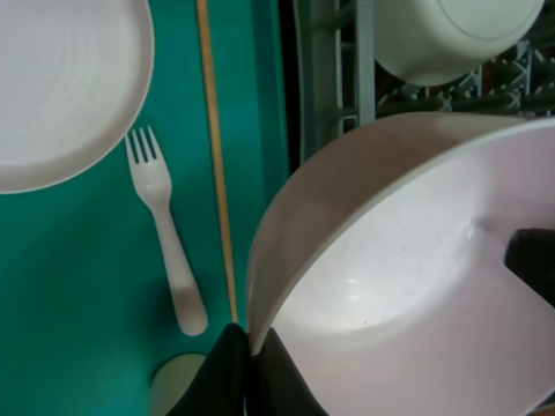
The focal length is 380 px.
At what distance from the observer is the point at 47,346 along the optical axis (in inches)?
10.02

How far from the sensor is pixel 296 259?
80 millimetres

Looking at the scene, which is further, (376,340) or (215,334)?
(215,334)

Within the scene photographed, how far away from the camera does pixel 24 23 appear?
217 mm

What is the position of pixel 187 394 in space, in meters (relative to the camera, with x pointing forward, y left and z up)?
(0.060, 0.015, -0.030)

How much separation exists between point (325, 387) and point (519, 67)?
313mm

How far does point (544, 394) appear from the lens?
0.14 m

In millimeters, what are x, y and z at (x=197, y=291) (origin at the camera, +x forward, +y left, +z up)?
(279, 61, -63)

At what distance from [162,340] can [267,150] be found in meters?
0.17

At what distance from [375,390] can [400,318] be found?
0.03 metres

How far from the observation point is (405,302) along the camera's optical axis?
0.490ft

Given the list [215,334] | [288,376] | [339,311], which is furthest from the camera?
[215,334]

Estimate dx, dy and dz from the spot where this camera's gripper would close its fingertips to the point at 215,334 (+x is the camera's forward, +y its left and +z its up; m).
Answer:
(0.201, 0.041, -0.067)

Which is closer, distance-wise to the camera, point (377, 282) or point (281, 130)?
point (377, 282)

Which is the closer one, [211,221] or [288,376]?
[288,376]

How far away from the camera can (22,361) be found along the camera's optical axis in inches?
9.85

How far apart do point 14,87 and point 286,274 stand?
0.23m

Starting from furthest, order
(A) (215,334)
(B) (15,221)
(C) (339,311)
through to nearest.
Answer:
(A) (215,334) → (B) (15,221) → (C) (339,311)

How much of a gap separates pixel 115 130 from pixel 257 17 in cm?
12.8

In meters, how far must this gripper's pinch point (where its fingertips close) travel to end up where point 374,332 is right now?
0.07

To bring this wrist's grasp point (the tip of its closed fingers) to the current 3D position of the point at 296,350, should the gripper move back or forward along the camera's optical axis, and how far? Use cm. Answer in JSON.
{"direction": "forward", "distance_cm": 4.0}

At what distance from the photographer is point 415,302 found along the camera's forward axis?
151mm

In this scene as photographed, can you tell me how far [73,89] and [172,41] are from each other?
0.241 ft

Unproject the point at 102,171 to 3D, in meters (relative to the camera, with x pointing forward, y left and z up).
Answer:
(0.248, 0.120, 0.025)

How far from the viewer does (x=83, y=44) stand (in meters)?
0.23

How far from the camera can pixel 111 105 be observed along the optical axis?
23.5 centimetres

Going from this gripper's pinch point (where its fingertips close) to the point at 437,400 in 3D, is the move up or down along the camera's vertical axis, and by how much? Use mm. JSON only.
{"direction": "down", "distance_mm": 38}
